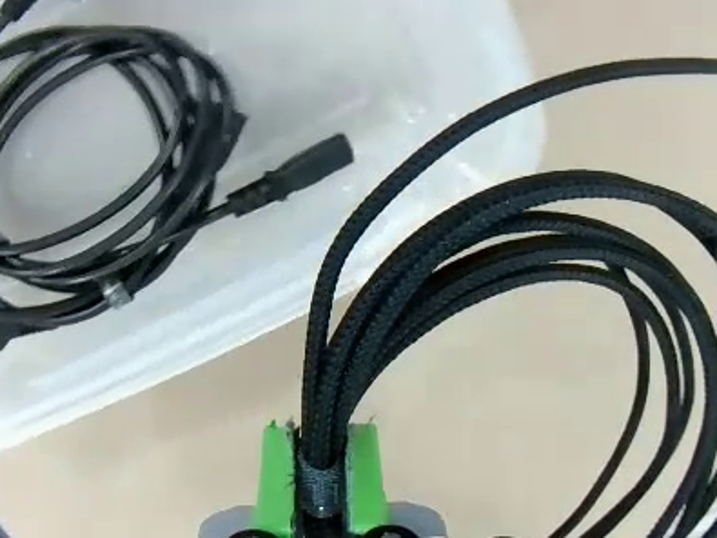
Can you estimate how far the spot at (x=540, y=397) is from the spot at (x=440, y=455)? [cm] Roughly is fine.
My estimate is 8 centimeters.
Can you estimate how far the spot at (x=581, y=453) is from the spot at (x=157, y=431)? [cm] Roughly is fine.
My estimate is 29 centimeters.
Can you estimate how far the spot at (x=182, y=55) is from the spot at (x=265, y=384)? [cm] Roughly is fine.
My estimate is 20 centimeters.
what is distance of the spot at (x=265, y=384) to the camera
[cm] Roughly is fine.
That's 39 centimeters.
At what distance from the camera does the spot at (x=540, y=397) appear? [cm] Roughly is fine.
It's about 42 centimeters away.
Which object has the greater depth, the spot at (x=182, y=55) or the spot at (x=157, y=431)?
The spot at (x=157, y=431).
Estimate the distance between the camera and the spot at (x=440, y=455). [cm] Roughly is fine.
That's 42 centimeters.
